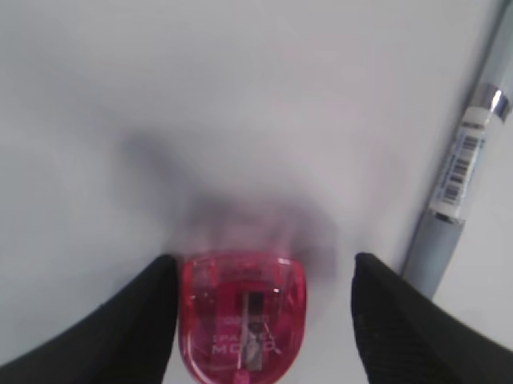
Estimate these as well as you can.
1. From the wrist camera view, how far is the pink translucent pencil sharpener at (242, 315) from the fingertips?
around 1.3 centimeters
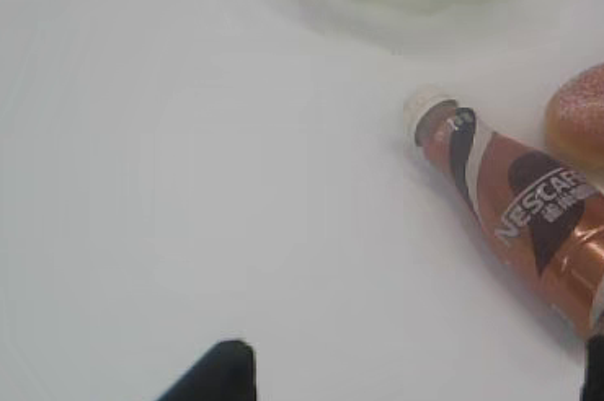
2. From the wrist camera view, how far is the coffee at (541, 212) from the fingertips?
around 26.7 centimeters
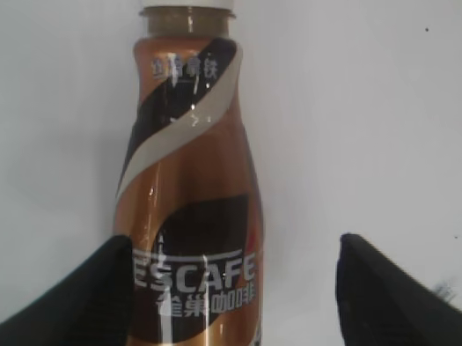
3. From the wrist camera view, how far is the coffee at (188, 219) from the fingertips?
around 2.7 centimeters
